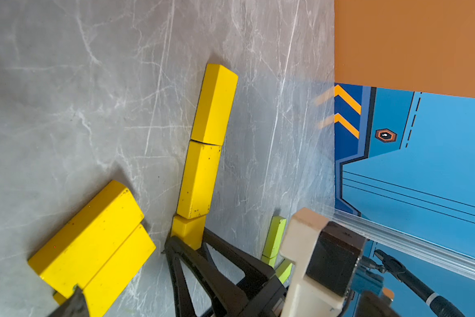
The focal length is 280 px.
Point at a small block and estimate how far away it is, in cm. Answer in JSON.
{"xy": [199, 180], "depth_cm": 23.0}
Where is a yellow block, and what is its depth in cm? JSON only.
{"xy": [218, 89], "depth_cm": 22.3}
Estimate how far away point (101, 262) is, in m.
0.17
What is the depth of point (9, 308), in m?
0.14
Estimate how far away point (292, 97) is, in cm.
39.7
